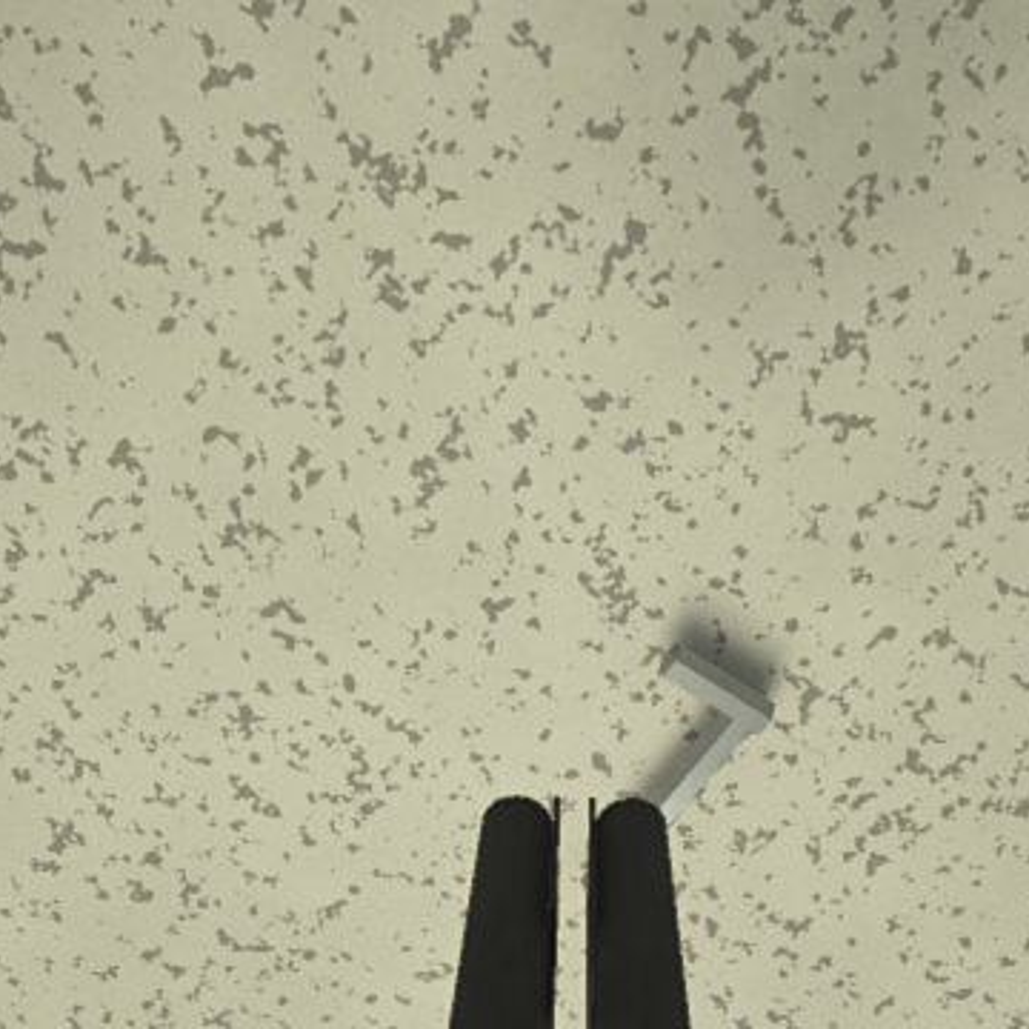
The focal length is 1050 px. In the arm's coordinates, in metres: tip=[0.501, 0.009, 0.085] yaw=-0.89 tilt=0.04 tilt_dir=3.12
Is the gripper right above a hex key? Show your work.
Hex key: at (716, 736)
Spot straight below the gripper: (588, 625)
Offset right in the image ≈ 0.019 m
Offset up in the image ≈ -0.015 m
Image right, in the arm's axes = (cos(yaw), sin(yaw)) = (cos(-0.89), sin(-0.89)) = (0.629, -0.777)
Image up, in the arm's axes = (-sin(yaw), cos(yaw)) = (0.777, 0.629)
Move = offset right × image right + offset up × image up = 0.019 × (0.629, -0.777) + (-0.015) × (0.777, 0.629) = (0.000, -0.024) m
Goal = tip + move = (0.501, 0.009) + (0.000, -0.024) = (0.501, -0.015) m
Length of the move = √(0.000² + (-0.024)²) = 0.024 m
Lined up (within 0.02 m)? 0.024 ≥ 0.02, so no
